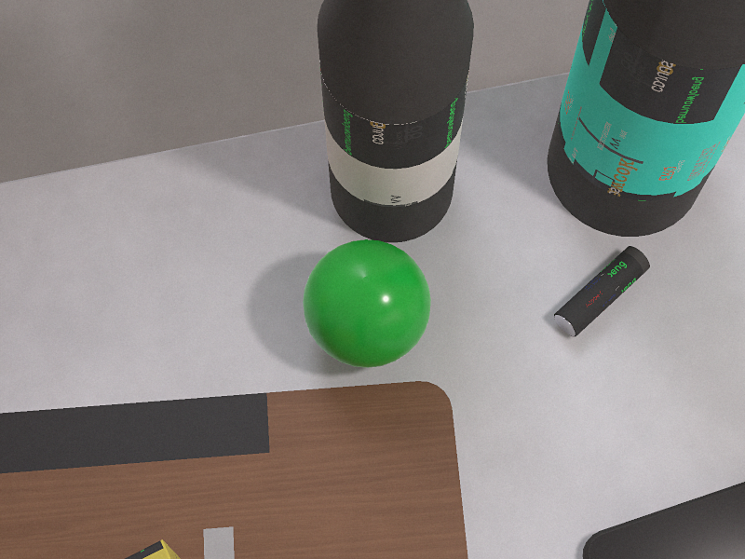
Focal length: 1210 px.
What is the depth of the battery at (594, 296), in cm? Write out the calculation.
Physical span ≈ 5.2 cm
Opposite edges: (561, 328), (641, 253)
Span in the image = √((641 − 561)² + (328 − 253)²) = 110 px
Distance = focal length × physical span ÷ span in the image = 1210 × 5.2 ÷ 110 = 57.2 cm
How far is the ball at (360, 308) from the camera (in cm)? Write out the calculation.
Physical span ≈ 5.5 cm
Opposite edges: (321, 348), (411, 258)
Span in the image = √((411 − 321)² + (348 − 258)²) = 127 px
Distance = focal length × physical span ÷ span in the image = 1210 × 5.5 ÷ 127 = 52.4 cm
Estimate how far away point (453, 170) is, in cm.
55.0
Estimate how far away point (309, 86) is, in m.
0.967
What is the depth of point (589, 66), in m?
0.485
